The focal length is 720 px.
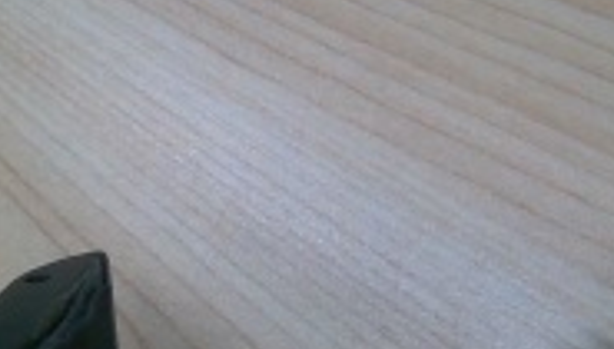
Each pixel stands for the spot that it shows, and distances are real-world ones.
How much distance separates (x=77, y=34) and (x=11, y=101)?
19mm

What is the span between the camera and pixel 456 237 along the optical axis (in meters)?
0.115

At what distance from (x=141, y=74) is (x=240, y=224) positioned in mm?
38

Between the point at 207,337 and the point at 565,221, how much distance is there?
0.060 m

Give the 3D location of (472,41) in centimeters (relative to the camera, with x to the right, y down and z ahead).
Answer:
(3.1, -2.5, 13.8)

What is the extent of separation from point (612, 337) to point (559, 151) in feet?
0.112

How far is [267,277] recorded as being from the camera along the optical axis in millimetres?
112

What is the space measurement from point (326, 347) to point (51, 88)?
0.233 ft

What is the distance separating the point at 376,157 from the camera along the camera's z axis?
12.4cm

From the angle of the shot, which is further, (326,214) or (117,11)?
(117,11)

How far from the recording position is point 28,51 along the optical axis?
0.140 m

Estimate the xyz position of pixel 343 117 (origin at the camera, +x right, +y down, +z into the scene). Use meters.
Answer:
(0.007, -0.010, 0.129)

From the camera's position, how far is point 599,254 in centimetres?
11.3

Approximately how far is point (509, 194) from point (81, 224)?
7.1 centimetres

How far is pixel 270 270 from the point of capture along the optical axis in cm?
11.3

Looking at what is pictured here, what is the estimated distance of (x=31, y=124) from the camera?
0.429 ft

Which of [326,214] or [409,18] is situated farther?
[409,18]

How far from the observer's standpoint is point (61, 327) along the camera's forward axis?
0.072m

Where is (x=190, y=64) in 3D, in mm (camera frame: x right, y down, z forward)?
(-21, -20, 137)

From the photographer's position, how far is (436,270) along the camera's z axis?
0.367 feet
